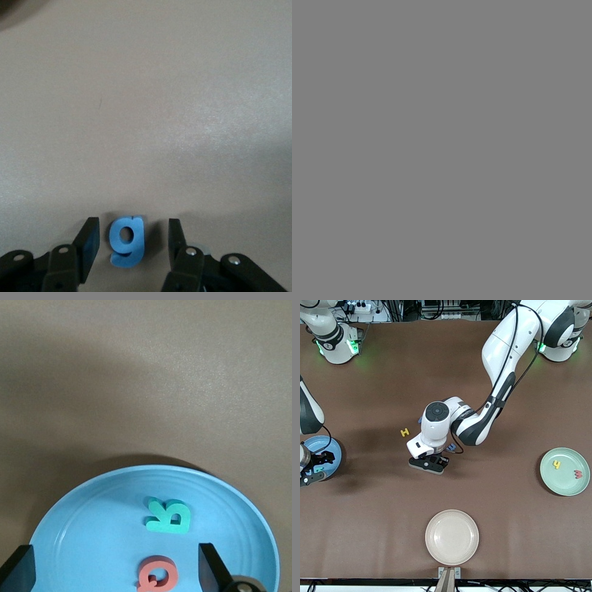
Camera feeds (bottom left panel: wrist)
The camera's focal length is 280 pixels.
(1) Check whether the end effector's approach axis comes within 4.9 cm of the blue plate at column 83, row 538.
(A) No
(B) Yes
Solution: B
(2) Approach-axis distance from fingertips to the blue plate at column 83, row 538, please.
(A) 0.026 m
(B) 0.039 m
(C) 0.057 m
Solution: C
